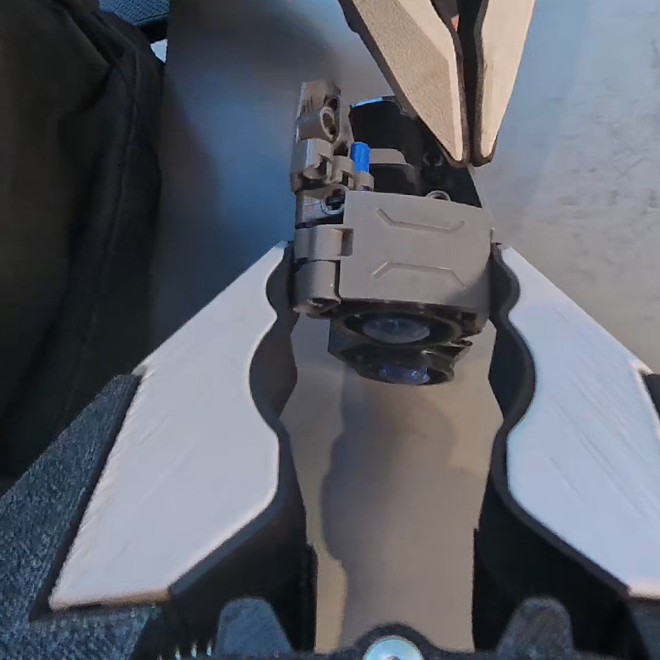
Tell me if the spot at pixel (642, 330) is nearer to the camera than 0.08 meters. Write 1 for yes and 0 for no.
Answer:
0
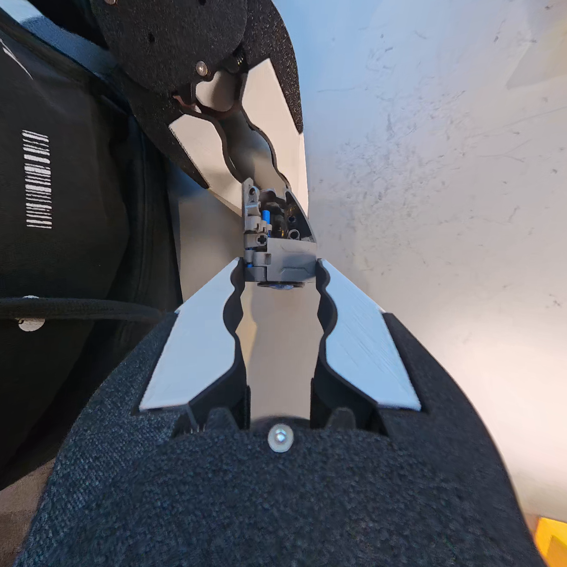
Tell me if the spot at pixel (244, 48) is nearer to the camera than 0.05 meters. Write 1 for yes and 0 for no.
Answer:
0
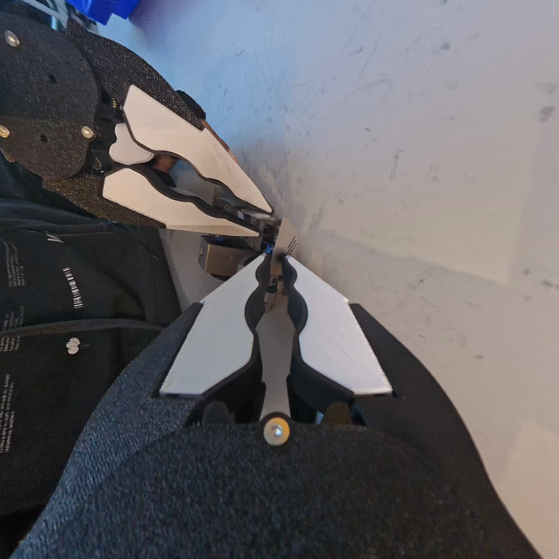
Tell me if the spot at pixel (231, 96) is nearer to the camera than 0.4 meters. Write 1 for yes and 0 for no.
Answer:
1
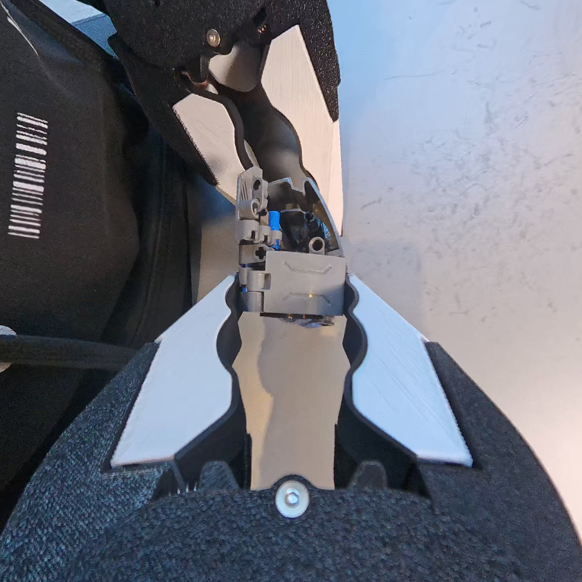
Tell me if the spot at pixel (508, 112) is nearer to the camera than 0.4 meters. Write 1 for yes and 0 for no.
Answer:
1
